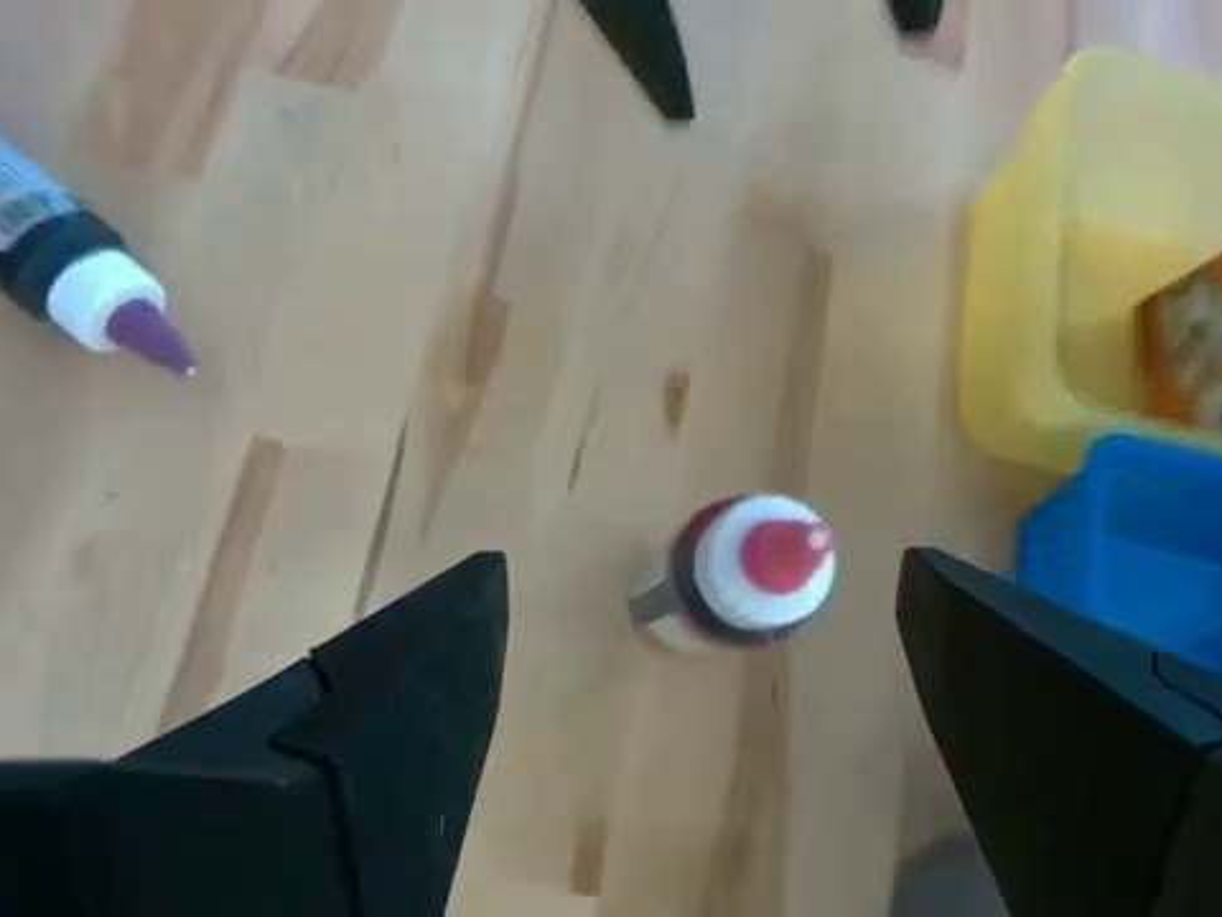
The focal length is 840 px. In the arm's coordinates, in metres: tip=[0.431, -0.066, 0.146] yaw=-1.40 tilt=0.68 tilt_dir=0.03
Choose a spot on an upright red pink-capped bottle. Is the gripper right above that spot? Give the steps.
Upright red pink-capped bottle: pixel (744, 571)
Spot straight below the gripper: (623, 669)
Offset right in the image ≈ 0.017 m
Offset up in the image ≈ 0.013 m
Image right, in the arm's axes = (cos(yaw), sin(yaw)) = (cos(-1.40), sin(-1.40)) = (0.170, -0.985)
Image up, in the arm's axes = (-sin(yaw), cos(yaw)) = (0.985, 0.170)
Move = offset right · image right + offset up · image up = 0.017 · (0.170, -0.985) + 0.013 · (0.985, 0.170) = (0.016, -0.015) m
New position = tip + move = (0.431, -0.066) + (0.016, -0.015) = (0.447, -0.081) m
Distance to move = √(0.016² + (-0.015)²) = 0.022 m
Lined up (within 0.02 m)? 0.022 ≥ 0.02, so no
